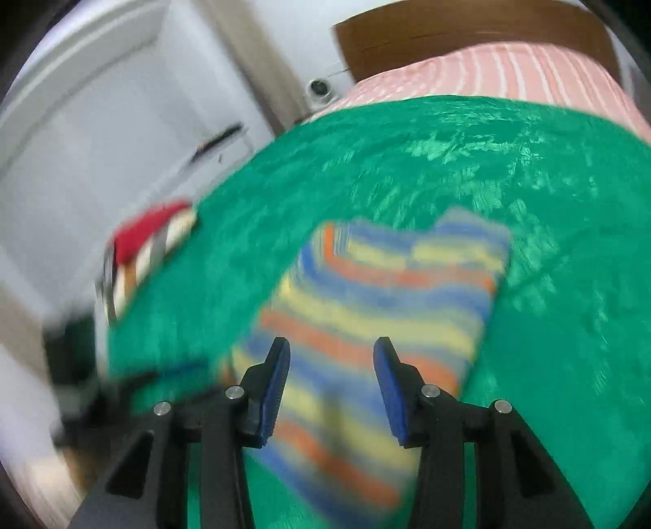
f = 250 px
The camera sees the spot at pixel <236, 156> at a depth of 1.758 m.
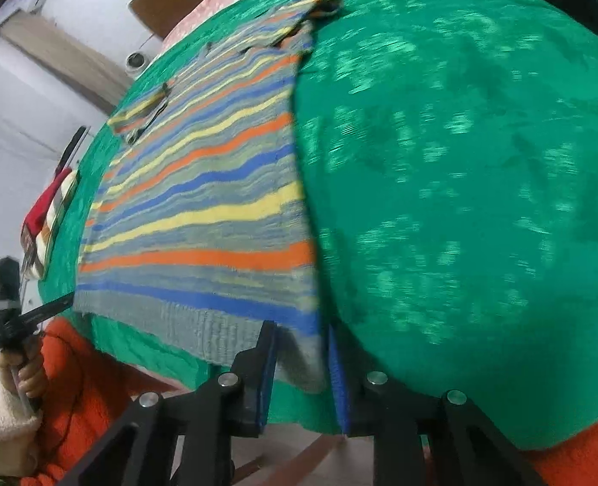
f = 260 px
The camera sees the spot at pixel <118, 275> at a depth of 0.180 m.
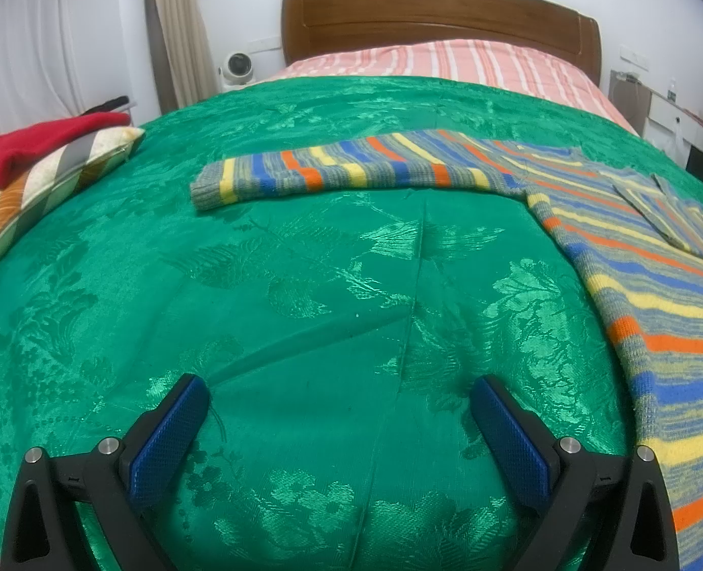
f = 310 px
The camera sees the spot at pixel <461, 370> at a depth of 0.095 m.
